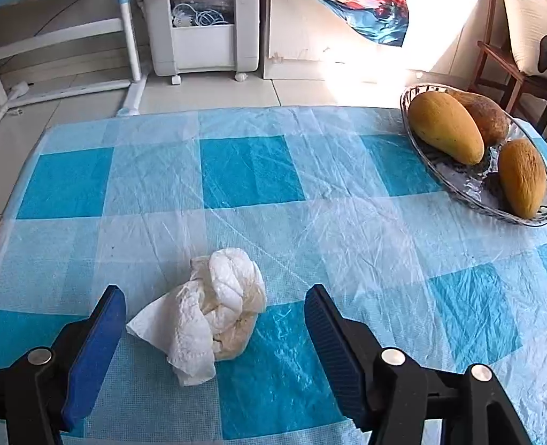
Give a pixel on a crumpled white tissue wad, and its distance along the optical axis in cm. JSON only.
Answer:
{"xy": [209, 314], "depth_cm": 12.1}

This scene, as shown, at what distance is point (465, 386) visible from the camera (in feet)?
0.224

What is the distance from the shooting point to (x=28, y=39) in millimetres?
750

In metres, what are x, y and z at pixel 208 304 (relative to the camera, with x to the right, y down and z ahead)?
(-0.024, 0.032, 0.122)

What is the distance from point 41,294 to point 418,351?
178 mm

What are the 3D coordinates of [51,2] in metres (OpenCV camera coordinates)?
(-0.778, -0.819, 0.800)

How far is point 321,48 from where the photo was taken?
1013 millimetres

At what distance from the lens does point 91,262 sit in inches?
5.53

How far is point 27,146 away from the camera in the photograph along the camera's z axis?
80.6 centimetres

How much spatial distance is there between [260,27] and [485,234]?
101.5 centimetres

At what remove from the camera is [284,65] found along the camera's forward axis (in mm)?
1051

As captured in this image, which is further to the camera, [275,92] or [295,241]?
[275,92]

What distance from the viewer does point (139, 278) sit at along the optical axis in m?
0.140

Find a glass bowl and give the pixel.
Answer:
(455, 180)

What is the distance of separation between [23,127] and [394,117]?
116.4cm

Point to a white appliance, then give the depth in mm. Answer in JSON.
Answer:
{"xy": [204, 14], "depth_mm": 859}

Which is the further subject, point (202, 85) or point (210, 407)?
point (202, 85)

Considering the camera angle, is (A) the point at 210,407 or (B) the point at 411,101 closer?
(A) the point at 210,407

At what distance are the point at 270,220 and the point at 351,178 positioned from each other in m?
0.060

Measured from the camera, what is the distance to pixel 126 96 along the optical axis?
936 millimetres

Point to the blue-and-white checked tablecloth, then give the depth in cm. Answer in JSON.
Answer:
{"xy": [268, 191], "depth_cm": 18.1}
